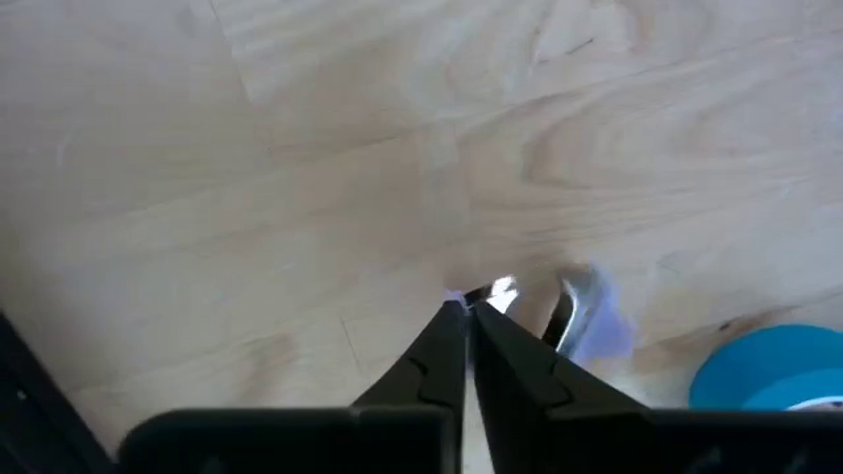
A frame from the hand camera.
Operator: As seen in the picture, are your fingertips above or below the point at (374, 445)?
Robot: above
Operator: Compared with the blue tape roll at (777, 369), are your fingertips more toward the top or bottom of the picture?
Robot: top
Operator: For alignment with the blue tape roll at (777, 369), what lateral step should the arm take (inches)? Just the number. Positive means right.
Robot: 4.2
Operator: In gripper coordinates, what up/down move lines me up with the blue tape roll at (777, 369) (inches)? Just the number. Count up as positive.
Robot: -1.3
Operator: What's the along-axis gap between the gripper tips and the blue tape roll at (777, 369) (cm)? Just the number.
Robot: 2.1
